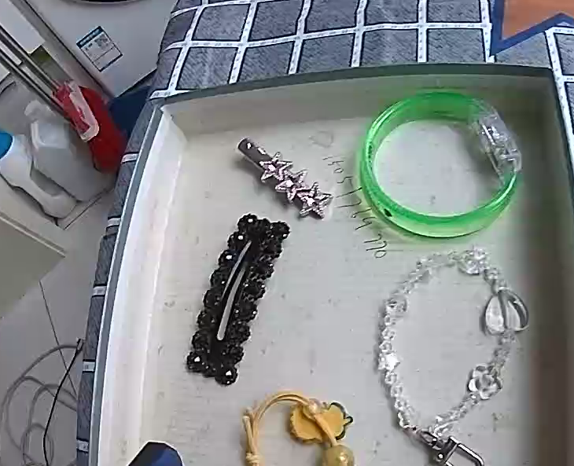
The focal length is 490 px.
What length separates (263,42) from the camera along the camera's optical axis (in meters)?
0.314

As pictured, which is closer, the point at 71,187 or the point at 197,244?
the point at 197,244

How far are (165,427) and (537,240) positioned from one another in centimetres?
20.0

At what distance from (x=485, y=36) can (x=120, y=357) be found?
0.892 ft

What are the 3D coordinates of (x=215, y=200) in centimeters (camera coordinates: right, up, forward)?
(-3.9, 1.8, 26.4)

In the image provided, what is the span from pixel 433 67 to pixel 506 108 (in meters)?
0.044

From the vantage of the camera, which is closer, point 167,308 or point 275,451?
point 275,451

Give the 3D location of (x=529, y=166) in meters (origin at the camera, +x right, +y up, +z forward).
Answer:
(0.116, 0.036, 0.215)

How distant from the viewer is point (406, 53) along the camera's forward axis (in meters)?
0.271

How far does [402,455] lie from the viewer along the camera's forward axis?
0.182 m

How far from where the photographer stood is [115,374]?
0.221 meters

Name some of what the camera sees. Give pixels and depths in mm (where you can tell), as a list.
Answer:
- tray (567, 322): 177 mm
- green bangle (437, 181)

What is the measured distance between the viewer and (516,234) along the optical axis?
20.4 cm

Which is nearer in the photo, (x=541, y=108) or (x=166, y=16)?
(x=541, y=108)

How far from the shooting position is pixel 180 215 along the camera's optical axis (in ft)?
0.884

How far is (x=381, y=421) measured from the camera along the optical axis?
0.624ft

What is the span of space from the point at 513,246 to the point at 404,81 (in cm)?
9.8

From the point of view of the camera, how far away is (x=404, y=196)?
0.750ft
